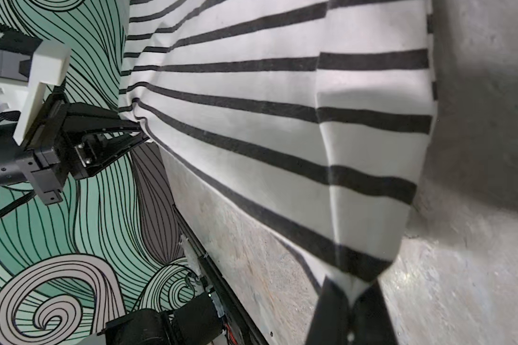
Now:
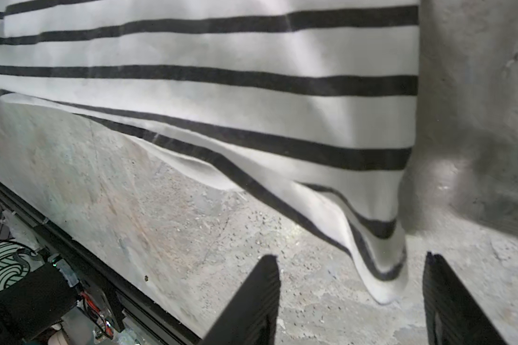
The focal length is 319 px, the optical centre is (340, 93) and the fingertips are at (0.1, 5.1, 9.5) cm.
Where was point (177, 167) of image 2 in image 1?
[283, 250]
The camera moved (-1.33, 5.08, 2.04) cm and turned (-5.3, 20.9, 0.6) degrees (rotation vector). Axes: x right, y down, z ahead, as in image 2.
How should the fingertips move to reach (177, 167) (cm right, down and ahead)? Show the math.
Match in image 1: (283, 250)
Lens distortion: small, but non-square pixels can throw off triangulation
Estimated depth ≈ 16.9 cm
Right of the camera ≈ -8.7 cm
Down from the camera ≈ 3.7 cm
Offset = (right, down, depth) − fingertips = (-8.7, 3.7, 16.9) − (0.1, 5.1, 9.5) = (-8.8, -1.4, 7.4) cm
If I closed now, would that point be between the fingertips? no
